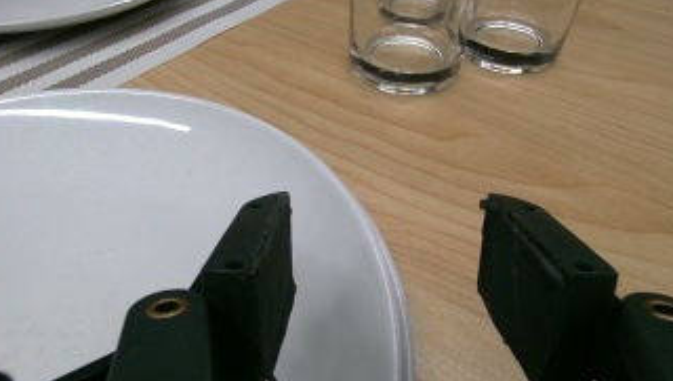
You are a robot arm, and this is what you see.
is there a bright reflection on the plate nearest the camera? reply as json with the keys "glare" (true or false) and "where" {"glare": true, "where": "near the far rim of the plate"}
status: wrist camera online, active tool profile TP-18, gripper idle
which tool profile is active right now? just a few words tool profile TP-18
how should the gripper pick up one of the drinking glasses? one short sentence grip it gently around the sides and keep it upright so it doesn't slip or break.
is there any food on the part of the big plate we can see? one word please no
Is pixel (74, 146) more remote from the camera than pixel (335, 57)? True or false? False
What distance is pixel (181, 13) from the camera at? 28.3 cm
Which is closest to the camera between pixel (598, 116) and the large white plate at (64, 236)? The large white plate at (64, 236)
